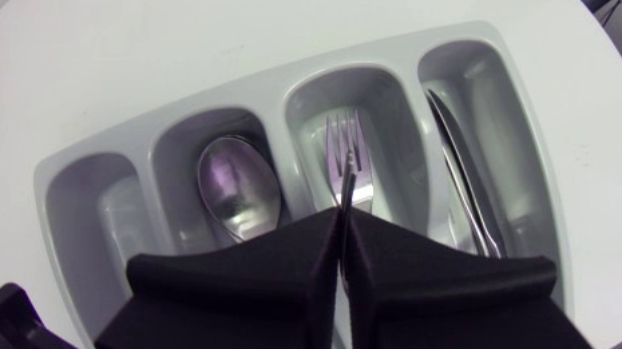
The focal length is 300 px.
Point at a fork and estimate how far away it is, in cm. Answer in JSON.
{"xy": [345, 135], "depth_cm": 17.4}
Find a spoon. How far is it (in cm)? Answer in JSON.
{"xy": [238, 182], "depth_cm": 14.7}
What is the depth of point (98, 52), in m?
0.178
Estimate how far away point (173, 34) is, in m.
0.189
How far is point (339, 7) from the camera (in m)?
0.209
